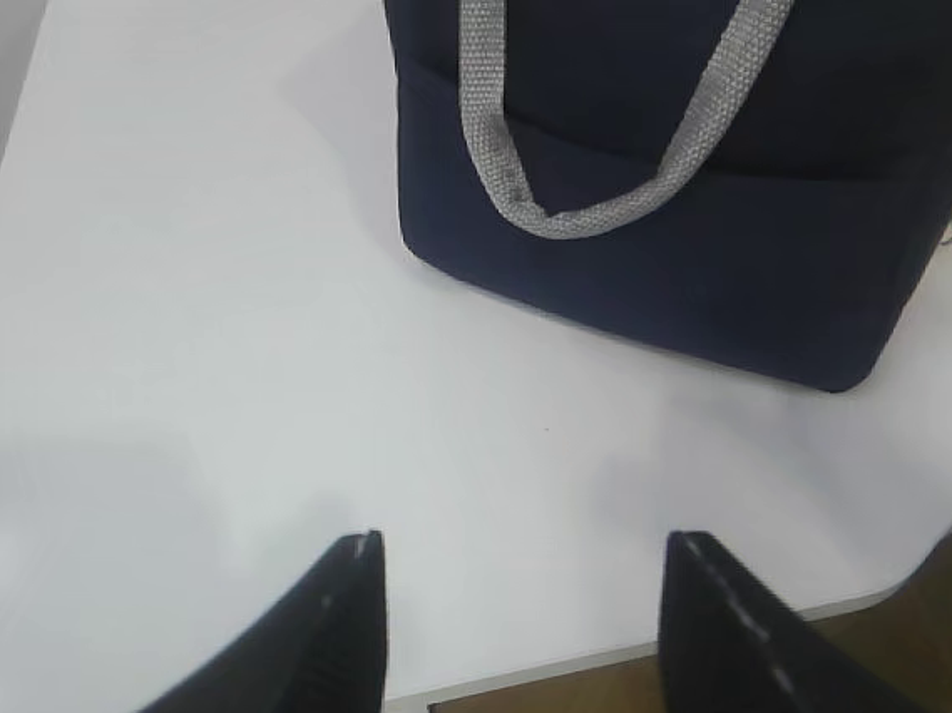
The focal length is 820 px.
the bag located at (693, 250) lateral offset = 0.062 m right
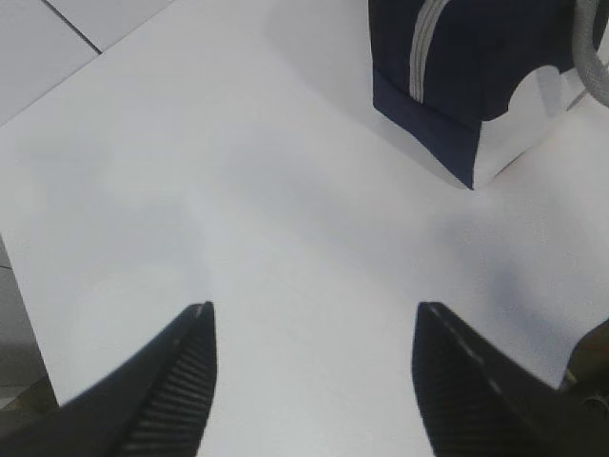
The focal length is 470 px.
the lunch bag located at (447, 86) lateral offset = 0.098 m right
